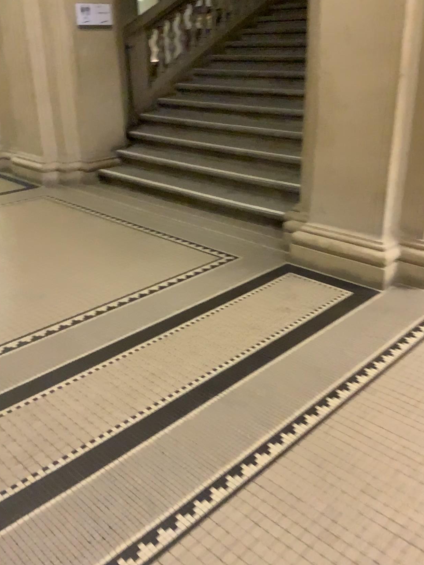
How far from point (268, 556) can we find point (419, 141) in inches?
98.3

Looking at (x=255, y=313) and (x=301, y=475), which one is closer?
(x=301, y=475)

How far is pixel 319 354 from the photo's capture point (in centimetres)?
271

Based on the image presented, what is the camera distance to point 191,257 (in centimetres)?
399

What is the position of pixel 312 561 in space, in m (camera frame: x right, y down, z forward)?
(0.30, 0.83, 1.64)

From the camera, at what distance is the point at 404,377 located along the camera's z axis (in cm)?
251

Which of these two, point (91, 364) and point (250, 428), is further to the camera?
point (91, 364)

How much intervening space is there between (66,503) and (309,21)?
291 centimetres

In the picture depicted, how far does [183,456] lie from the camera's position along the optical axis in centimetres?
206

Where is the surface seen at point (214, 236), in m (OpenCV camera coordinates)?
(0.02, -0.37, 4.41)

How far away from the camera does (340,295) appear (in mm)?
3327

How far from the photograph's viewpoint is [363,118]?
322cm

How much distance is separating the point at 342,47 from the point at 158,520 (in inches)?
107

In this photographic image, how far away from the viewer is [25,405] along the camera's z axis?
2.38 meters

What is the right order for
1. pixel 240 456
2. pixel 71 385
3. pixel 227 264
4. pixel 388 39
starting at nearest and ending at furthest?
pixel 240 456 → pixel 71 385 → pixel 388 39 → pixel 227 264

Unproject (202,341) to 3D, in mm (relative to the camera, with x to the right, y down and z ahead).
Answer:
(-53, 310, 2865)

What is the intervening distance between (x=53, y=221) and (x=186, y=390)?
2.88 meters

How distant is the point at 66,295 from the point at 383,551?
237 cm

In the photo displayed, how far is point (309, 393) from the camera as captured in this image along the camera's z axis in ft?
7.89

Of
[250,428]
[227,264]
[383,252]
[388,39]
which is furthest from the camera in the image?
[227,264]

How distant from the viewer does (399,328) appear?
2.93 metres

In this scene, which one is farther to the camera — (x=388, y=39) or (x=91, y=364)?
(x=388, y=39)

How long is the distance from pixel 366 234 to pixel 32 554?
8.56 ft
